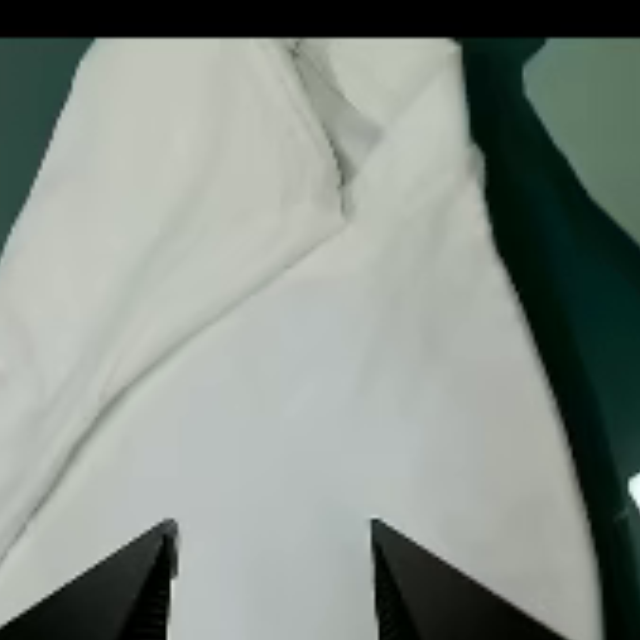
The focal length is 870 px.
camera distance: the point at [134, 585] less than the point at [365, 622]?
=> Yes
Check whether the distance from the camera to the point at [622, 509] is below 20 centimetres.
=> No
Which of the point at [505, 138] and the point at [221, 331] is the camera farther from?
=> The point at [221, 331]
Give the 3D distance separating the point at [475, 323] and the point at [221, 331]. No need to be exact. Don't use digits.
=> Twelve centimetres
